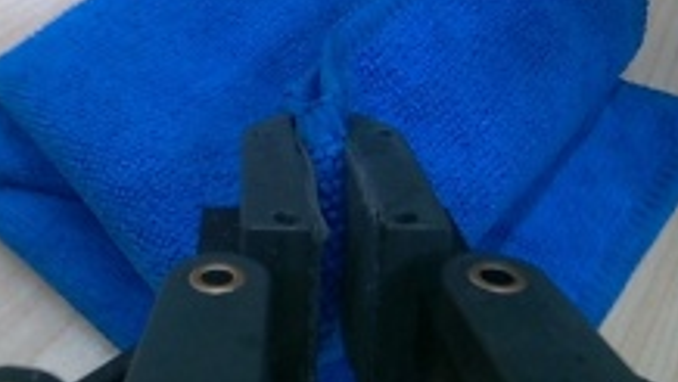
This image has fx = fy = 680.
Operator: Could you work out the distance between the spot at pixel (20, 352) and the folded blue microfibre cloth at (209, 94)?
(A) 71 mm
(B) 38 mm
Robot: (A)
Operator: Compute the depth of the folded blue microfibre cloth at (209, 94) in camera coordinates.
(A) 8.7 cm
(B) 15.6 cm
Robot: (B)
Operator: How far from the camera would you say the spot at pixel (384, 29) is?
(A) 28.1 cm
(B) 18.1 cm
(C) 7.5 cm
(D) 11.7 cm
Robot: (D)
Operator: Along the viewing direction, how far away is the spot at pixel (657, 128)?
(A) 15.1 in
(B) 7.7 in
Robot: (B)
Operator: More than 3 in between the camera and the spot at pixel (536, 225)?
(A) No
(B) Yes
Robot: (B)
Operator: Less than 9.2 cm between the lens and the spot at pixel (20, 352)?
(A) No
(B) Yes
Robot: (A)
